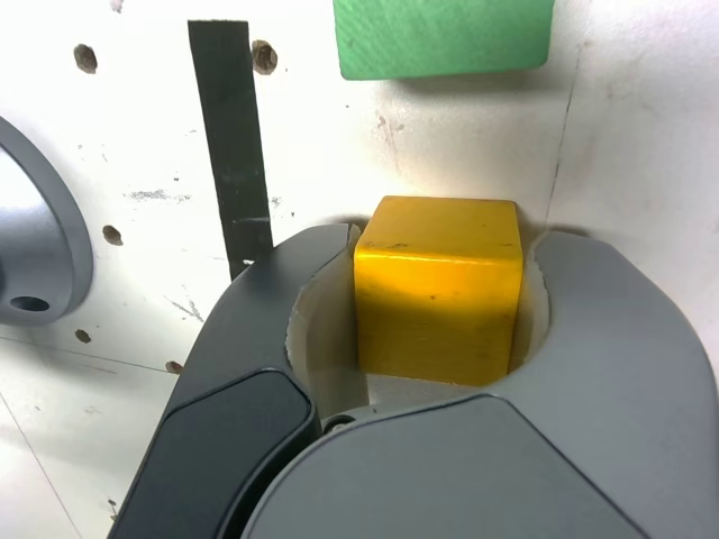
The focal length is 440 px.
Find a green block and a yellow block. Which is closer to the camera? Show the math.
Green block: pixel (443, 36), depth ≈ 8.1 cm
Yellow block: pixel (438, 304), depth ≈ 10.9 cm
Comparison: 8.1 < 10.9
Closer: green block
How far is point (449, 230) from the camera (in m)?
0.12
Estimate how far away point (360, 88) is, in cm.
12.8
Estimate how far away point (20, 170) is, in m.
0.16
